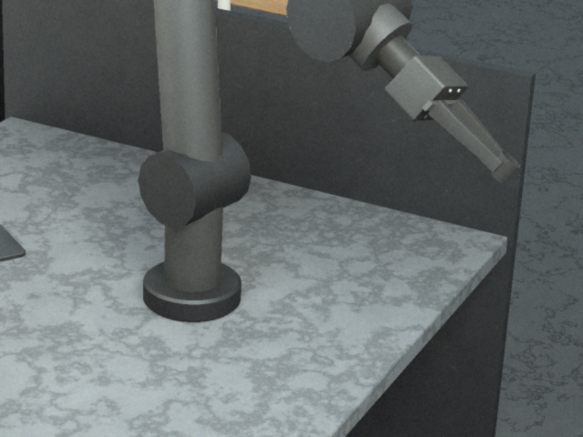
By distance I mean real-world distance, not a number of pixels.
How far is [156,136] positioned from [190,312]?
24.07 inches

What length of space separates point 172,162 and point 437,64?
442mm

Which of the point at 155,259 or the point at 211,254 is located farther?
the point at 155,259

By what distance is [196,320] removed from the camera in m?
2.516

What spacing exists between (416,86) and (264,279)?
1.985 ft

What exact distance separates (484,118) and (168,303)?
601 mm

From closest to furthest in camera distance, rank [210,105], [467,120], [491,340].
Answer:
1. [467,120]
2. [210,105]
3. [491,340]

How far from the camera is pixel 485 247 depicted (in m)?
2.784

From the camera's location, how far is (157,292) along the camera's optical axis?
2524 mm

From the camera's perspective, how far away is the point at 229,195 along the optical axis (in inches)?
97.91

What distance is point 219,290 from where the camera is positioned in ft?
8.323

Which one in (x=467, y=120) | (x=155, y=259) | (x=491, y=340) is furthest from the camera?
(x=491, y=340)

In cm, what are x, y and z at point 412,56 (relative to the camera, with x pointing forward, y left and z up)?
(216.9, -14.7, 19.8)

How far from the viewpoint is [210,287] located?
2.539m

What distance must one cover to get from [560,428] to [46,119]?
121.8cm

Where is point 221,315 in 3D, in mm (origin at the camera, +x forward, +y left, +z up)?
(2531, 99, -138)

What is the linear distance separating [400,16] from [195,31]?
13.05 inches

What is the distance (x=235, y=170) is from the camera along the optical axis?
8.147 ft

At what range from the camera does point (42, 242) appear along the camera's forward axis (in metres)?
2.728

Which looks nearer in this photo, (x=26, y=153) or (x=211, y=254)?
(x=211, y=254)

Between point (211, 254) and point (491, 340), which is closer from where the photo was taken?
point (211, 254)

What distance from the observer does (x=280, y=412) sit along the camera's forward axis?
2.314 metres

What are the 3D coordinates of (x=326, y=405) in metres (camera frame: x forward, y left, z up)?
(2.335, -0.046, -0.246)
